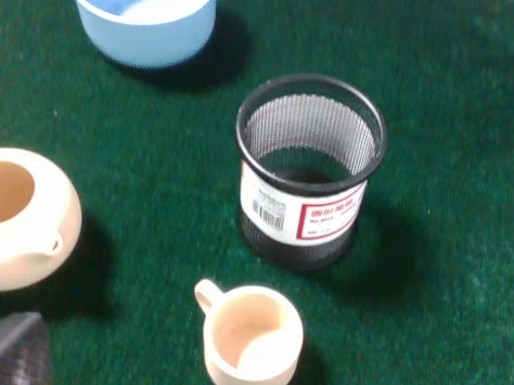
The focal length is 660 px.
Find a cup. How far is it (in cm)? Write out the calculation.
Position in the image: (253, 326)
Endpoints: (204, 343), (301, 329)
Apparent size = √((301 - 204)² + (343 - 329)²) = 98 px
True size ≈ 5.5 cm
Distance = focal length · true size / apparent size = 660 · 5.5 / 98 = 37.0 cm
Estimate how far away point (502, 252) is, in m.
0.462
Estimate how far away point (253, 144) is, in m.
0.426
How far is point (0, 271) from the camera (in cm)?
37.7
